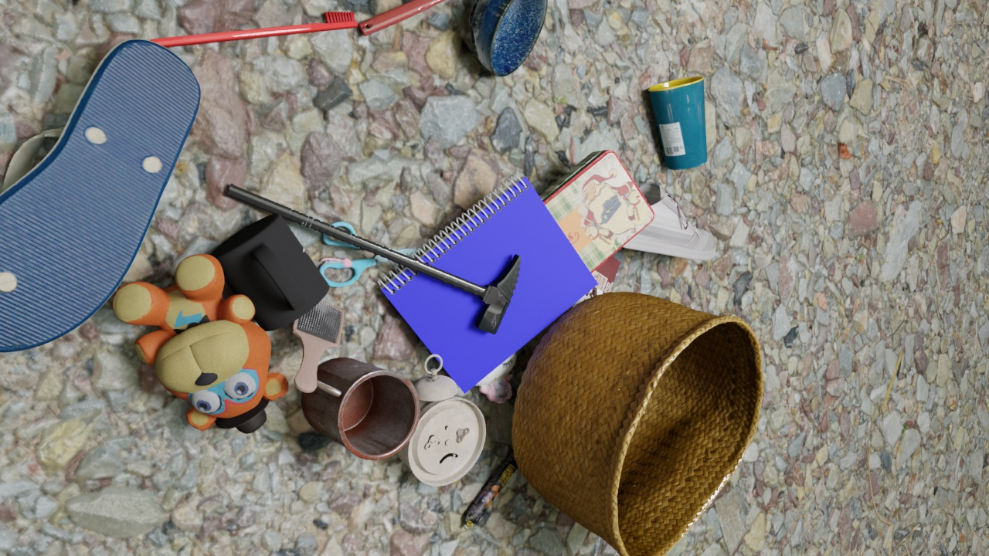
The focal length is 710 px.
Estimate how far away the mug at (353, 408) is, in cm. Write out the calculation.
Edge pixels: (316, 374), (414, 430)
Actual size across the view ≈ 11.7 cm
Size in pixels = √((414 - 316)² + (430 - 374)²) = 113 px
Distance = focal length · actual size / size in pixels = 710 · 11.7 / 113 = 73.5 cm
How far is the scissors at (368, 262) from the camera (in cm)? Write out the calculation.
Edge pixels: (332, 287), (413, 248)
Actual size across the view ≈ 10.1 cm
Size in pixels = √((413 - 332)² + (287 - 248)²) = 90 px
Distance = focal length · actual size / size in pixels = 710 · 10.1 / 90 = 79.7 cm
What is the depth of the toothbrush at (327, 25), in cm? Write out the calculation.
Edge pixels: (152, 39), (355, 18)
Actual size across the view ≈ 20.3 cm
Size in pixels = √((355 - 152)² + (39 - 18)²) = 204 px
Distance = focal length · actual size / size in pixels = 710 · 20.3 / 204 = 70.7 cm
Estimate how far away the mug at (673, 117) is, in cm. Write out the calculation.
Edge pixels: (675, 79), (689, 168)
Actual size across the view ≈ 13.1 cm
Size in pixels = √((689 - 675)² + (168 - 79)²) = 90 px
Distance = focal length · actual size / size in pixels = 710 · 13.1 / 90 = 103.3 cm
